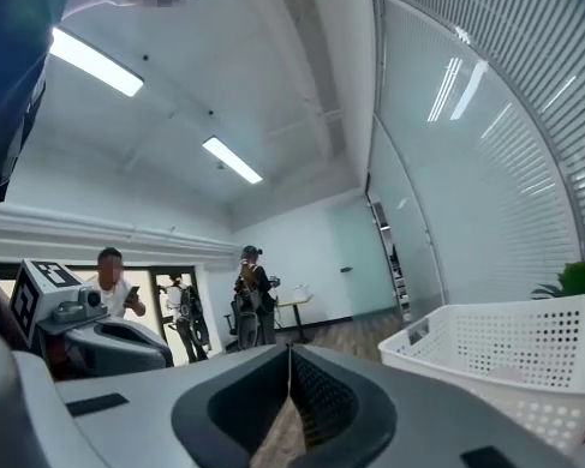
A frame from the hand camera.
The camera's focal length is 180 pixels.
(1) From this vantage point, how far off is pixel x=214, y=121? Roughly is fine.
Solution: ~2.3 m
(2) Estimate how far from the lens pixel x=139, y=283 is. Roughly is fine.
Solution: ~2.2 m
(3) How far are pixel x=139, y=283 and pixel x=214, y=121 from each other? Roughly is fine.
Solution: ~2.6 m
